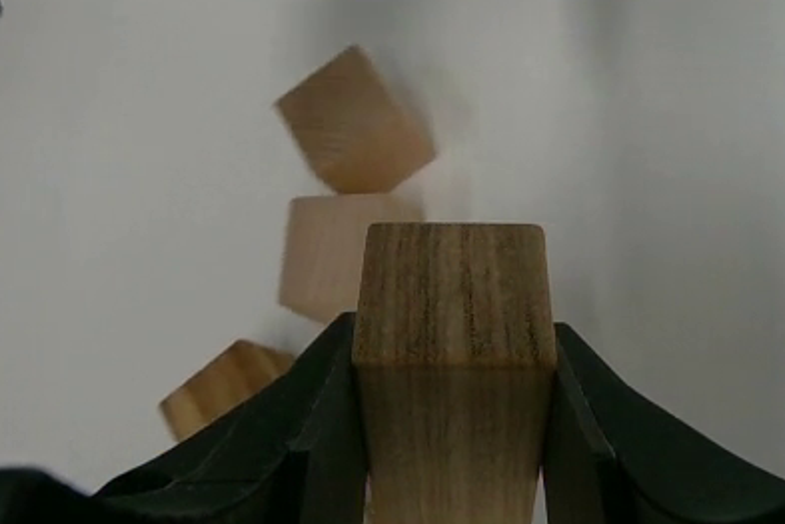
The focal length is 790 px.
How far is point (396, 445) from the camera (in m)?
0.127
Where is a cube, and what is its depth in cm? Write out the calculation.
Position in the image: (244, 367)
Endpoints: (166, 420), (271, 350)
Size in the image = √((271 - 166)² + (420 - 350)²) = 126 px
Actual size ≈ 3.1 cm
Depth = focal length × actual size / size in the image = 790 × 3.1 / 126 = 19.4 cm
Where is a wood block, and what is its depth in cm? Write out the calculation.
Position in the image: (454, 331)
Endpoints: (358, 382), (552, 382)
Size in the image = 552 - 358 = 194 px
Actual size ≈ 2.8 cm
Depth = focal length × actual size / size in the image = 790 × 2.8 / 194 = 11.4 cm
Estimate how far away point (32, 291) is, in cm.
26.5
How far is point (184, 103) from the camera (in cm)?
27.3
